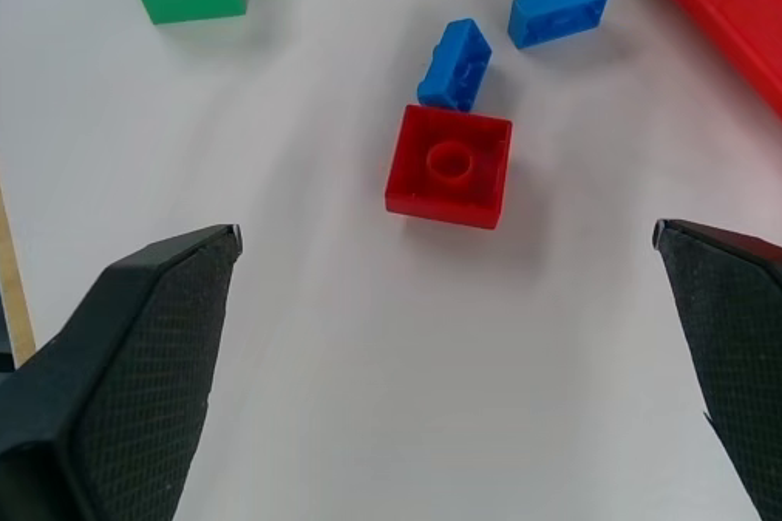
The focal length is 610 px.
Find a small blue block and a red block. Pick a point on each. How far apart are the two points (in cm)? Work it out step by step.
Small blue block: pixel (571, 8), depth ≈ 20.1 cm
Red block: pixel (450, 158), depth ≈ 17.2 cm
Offset across the image ≈ 6.6 cm
Depth offset = 20.1 - 17.2 = 2.9 cm
Distance = √(offset across the image² + depth offset²) = √(6.6² + 2.9²) = 7.2 cm
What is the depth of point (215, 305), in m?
0.095
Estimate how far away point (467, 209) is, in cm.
16.4
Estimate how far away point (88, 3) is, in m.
0.225
